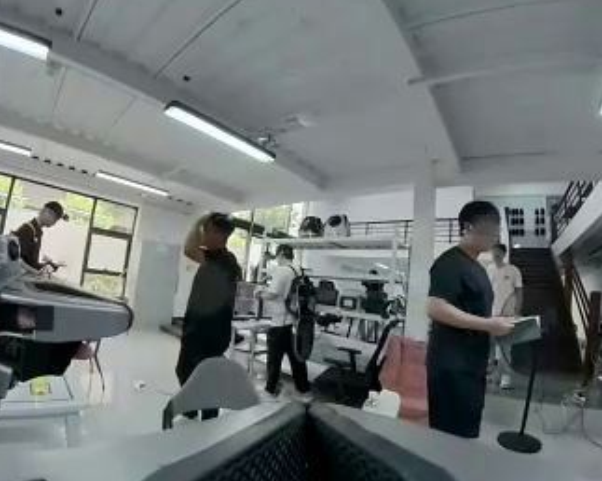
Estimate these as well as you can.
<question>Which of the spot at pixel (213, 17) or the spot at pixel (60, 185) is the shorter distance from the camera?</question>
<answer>The spot at pixel (213, 17).</answer>
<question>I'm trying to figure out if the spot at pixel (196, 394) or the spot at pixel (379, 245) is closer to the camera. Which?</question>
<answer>The spot at pixel (196, 394).</answer>
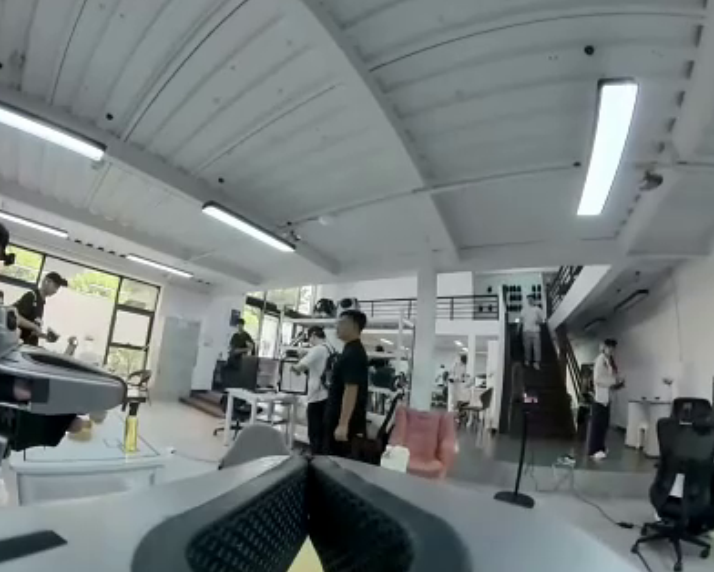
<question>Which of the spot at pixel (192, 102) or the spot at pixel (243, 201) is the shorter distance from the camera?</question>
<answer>The spot at pixel (192, 102).</answer>
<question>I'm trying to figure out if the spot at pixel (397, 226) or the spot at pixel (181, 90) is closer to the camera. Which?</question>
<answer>The spot at pixel (181, 90).</answer>
